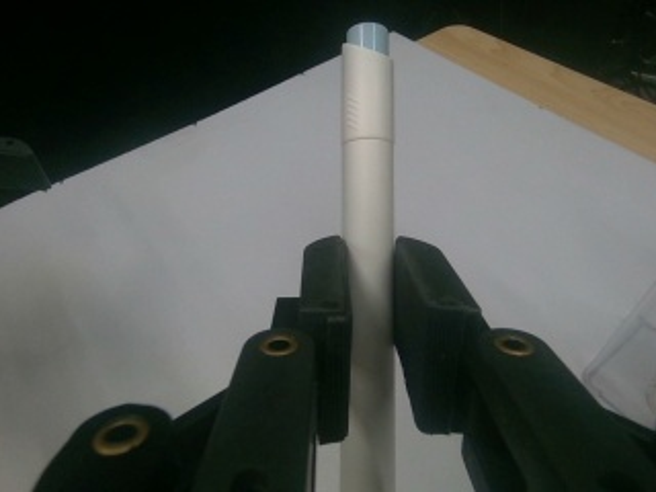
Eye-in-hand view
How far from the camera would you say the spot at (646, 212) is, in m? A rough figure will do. ~0.31 m
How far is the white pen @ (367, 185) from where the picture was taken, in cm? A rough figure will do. ~9 cm
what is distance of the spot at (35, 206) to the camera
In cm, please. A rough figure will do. ~36 cm
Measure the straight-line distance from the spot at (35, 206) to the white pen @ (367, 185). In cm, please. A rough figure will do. ~37 cm
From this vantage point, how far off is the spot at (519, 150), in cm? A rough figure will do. ~36 cm
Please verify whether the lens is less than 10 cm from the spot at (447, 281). yes
